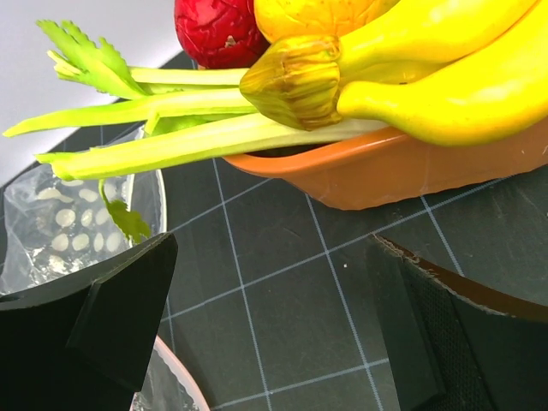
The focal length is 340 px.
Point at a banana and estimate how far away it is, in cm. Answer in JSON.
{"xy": [423, 30], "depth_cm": 11.5}
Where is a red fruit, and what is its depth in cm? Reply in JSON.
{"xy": [219, 34], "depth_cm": 20.2}
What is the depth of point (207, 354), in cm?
36.9
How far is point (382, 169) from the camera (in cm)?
20.9
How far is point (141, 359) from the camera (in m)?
0.115
